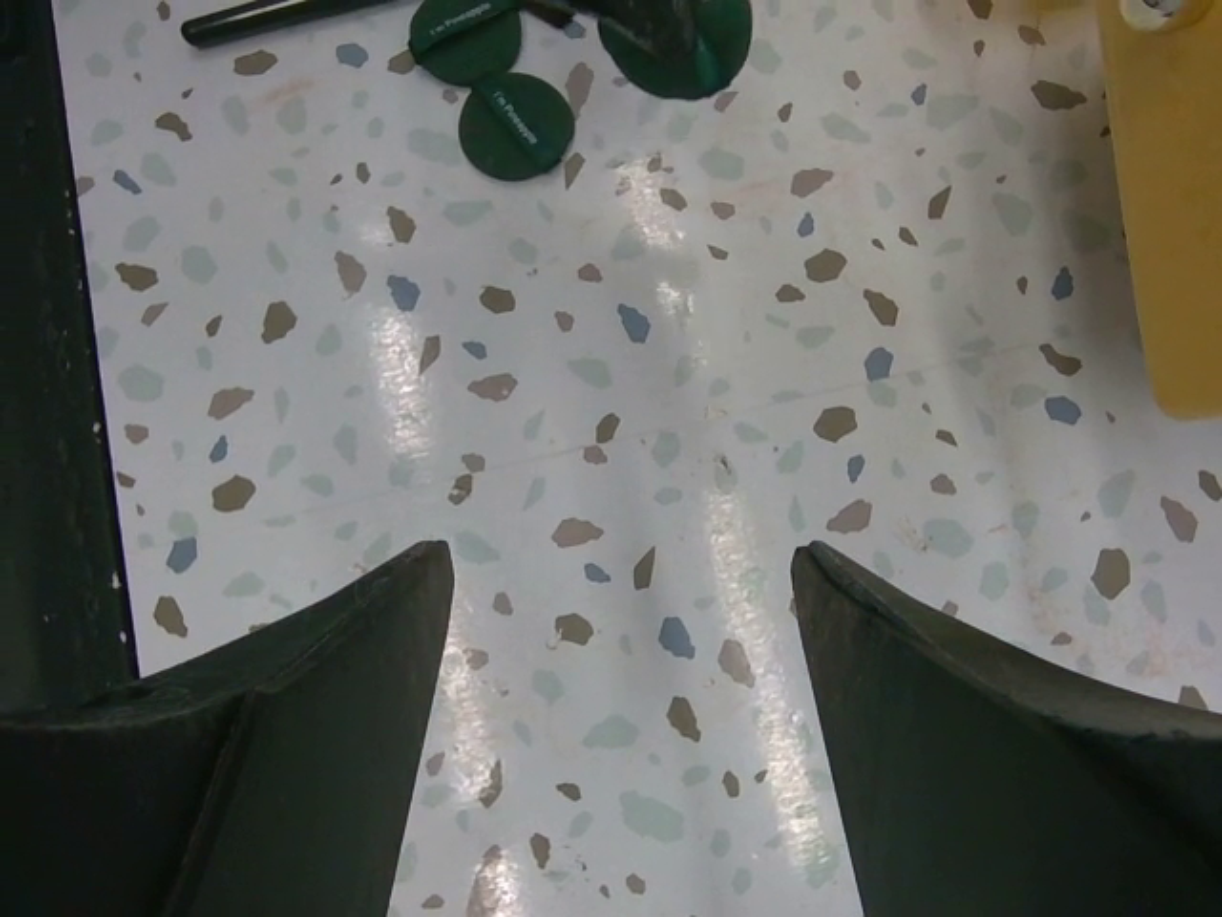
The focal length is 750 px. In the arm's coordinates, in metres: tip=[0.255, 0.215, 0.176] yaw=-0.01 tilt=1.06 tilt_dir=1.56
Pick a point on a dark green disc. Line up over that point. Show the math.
Dark green disc: at (516, 123)
Spot straight below the gripper: (622, 587)
Gap right in the image ≈ -0.048 m
Gap up in the image ≈ 0.204 m
Image right, in the arm's axes = (cos(yaw), sin(yaw)) = (cos(-0.01), sin(-0.01)) = (1.000, -0.010)
Image up, in the arm's axes = (-sin(yaw), cos(yaw)) = (0.010, 1.000)
Move = gap right × image right + gap up × image up = -0.048 × (1.000, -0.010) + 0.204 × (0.010, 1.000) = (-0.046, 0.204) m
Goal = tip + move = (0.255, 0.215) + (-0.046, 0.204) = (0.209, 0.419) m
Distance to move = √((-0.046)² + 0.204²) = 0.209 m
Already lined up (within 0.02 m)? 0.209 ≥ 0.02, so no
